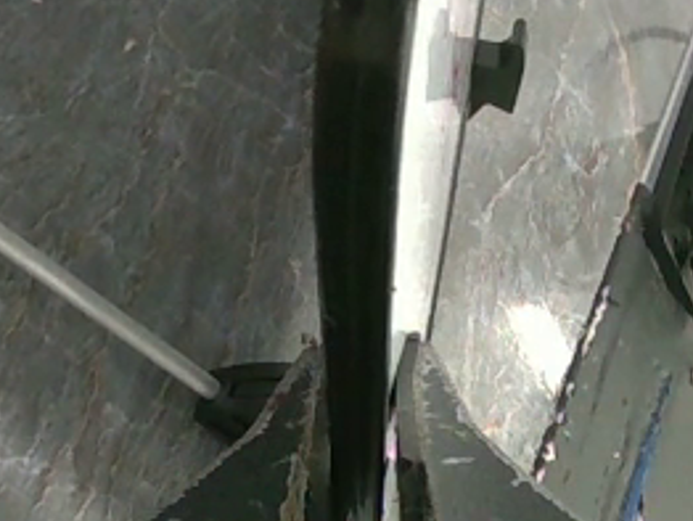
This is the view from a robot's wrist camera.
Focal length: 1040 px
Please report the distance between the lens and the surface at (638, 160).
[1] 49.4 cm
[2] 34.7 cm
1
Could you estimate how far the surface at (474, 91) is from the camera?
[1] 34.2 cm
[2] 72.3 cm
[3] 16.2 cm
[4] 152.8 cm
1
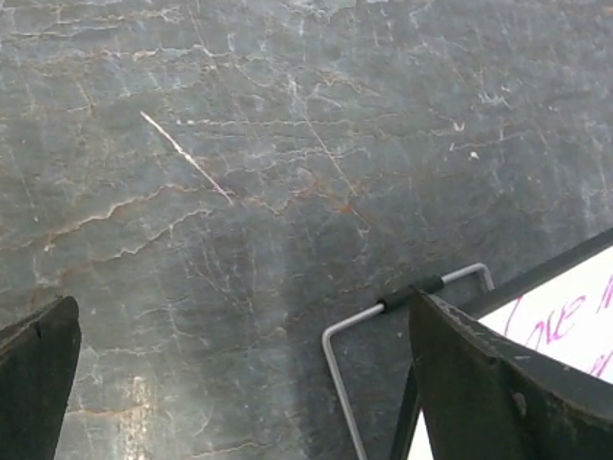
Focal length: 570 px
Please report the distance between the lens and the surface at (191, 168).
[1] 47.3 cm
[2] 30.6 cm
2
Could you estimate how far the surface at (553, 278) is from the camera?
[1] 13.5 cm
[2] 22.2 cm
2
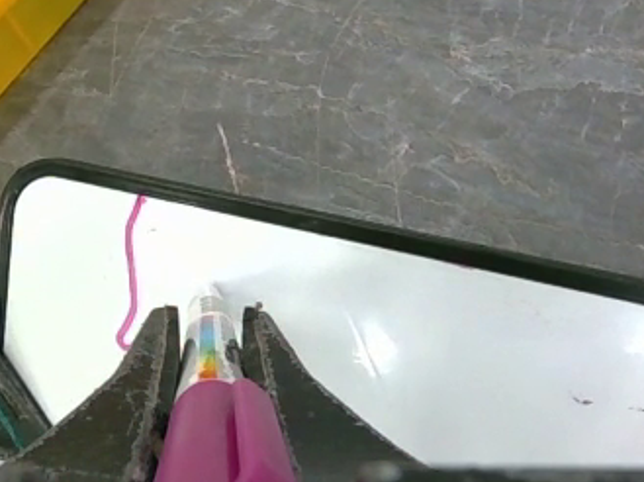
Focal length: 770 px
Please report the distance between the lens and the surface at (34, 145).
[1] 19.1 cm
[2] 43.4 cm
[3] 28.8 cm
2
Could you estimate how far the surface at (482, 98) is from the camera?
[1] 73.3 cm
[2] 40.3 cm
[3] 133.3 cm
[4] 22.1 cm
2
